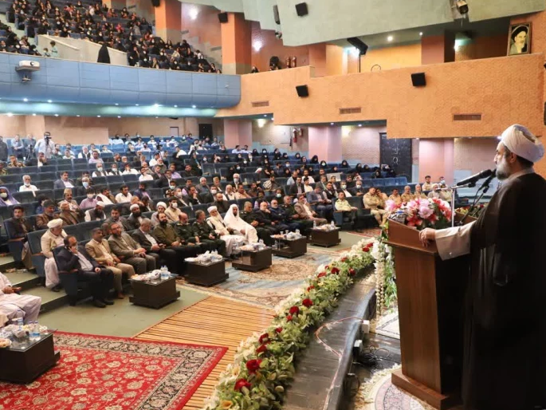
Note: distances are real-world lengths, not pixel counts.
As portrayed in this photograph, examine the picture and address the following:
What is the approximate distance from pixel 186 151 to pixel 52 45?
5.86 metres

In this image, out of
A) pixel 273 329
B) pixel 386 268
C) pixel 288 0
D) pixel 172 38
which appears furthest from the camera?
pixel 172 38

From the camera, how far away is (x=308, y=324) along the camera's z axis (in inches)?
143

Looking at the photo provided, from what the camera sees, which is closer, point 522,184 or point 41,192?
point 522,184

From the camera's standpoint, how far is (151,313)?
236 inches

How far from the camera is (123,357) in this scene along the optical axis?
4651 millimetres

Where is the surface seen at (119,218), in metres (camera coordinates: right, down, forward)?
(-2.55, 0.23, 7.95)

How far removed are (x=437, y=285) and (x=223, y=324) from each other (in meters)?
3.58

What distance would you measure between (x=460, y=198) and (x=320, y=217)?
3.41 meters

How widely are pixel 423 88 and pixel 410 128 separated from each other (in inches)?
49.7

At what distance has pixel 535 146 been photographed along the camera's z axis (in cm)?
229

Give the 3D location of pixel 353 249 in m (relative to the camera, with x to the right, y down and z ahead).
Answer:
(0.97, 0.53, 5.83)

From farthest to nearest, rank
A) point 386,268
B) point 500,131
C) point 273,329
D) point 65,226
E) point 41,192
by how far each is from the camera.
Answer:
point 500,131 > point 41,192 > point 65,226 > point 386,268 > point 273,329

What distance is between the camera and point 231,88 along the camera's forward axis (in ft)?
66.6

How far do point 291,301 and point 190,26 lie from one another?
24113 millimetres

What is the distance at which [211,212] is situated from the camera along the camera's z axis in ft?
30.0

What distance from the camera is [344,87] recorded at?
16900 millimetres

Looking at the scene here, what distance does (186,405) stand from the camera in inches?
149

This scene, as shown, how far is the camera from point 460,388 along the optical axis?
2604mm

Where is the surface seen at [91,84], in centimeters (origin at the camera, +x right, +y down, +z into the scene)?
(-630, -415, 1657)

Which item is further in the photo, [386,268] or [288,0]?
[288,0]

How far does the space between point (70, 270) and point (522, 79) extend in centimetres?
1204
